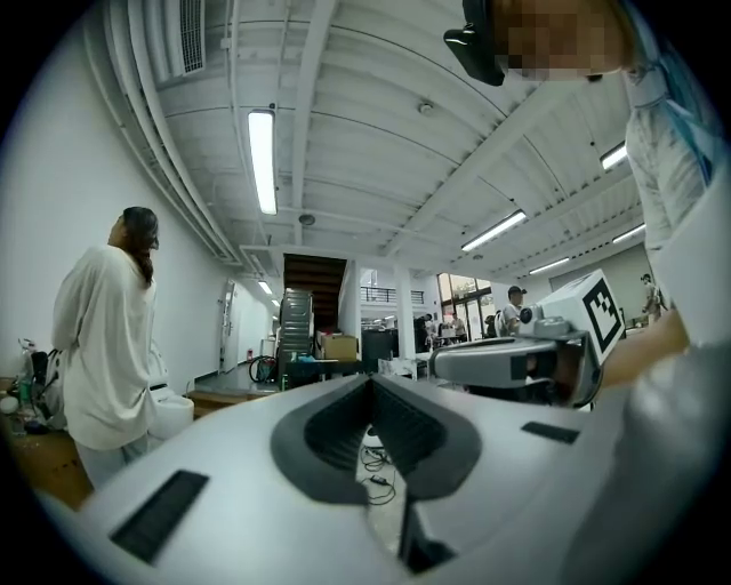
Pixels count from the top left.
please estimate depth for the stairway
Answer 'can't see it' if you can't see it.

The stairway sits about 4.09 m away.

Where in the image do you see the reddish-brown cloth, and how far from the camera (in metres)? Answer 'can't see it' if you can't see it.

can't see it

